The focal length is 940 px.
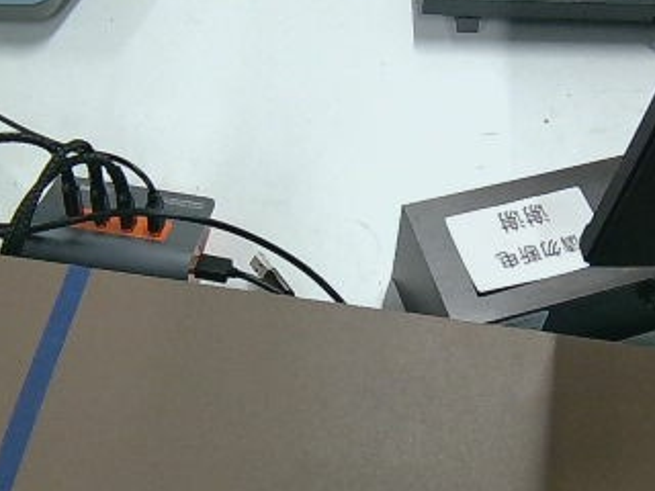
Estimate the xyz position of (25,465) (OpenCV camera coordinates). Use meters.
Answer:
(-0.120, 0.088, 0.383)

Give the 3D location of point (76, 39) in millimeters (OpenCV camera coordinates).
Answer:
(-168, -138, 669)

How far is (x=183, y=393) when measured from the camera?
0.404m

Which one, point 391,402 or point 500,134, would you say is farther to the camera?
point 500,134

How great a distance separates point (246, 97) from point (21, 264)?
9.73 inches

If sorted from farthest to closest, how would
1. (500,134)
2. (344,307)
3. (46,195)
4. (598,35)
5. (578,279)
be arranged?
1. (598,35)
2. (500,134)
3. (46,195)
4. (578,279)
5. (344,307)

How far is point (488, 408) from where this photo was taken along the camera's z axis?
40.4 cm

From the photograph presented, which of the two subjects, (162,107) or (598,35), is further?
(598,35)

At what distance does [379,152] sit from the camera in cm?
62.4

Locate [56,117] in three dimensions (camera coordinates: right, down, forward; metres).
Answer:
(-0.172, -0.080, 0.628)

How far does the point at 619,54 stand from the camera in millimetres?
686

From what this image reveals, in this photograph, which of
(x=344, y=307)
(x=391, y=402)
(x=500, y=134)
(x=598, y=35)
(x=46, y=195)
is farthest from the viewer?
(x=598, y=35)

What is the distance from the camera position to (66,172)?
0.525 meters

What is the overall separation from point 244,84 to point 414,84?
0.115 m

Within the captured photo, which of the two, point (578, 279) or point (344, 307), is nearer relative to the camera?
point (344, 307)

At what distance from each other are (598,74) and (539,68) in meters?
0.043

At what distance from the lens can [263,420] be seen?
398mm

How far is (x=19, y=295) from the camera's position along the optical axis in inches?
16.88

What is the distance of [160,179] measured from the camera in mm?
601

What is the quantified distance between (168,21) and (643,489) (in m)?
0.464

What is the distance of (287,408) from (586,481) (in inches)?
5.15

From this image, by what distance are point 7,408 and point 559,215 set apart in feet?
0.953

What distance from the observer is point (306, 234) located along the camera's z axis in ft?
1.908
